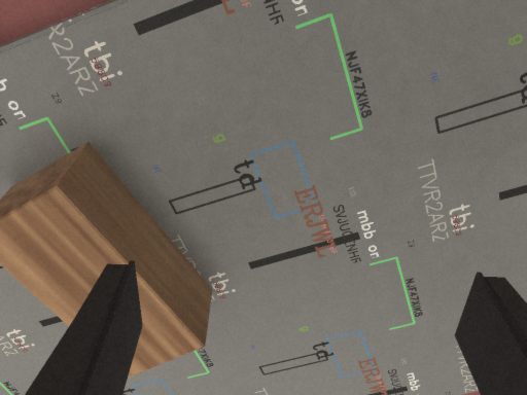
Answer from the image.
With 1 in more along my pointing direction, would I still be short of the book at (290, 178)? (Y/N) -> Y
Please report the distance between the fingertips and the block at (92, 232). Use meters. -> 0.051 m
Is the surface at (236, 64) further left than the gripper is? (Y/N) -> Y
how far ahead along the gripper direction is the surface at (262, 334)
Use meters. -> 0.044 m
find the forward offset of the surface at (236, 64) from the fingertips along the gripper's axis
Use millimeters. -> 44 mm
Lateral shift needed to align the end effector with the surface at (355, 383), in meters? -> right by 0.026 m
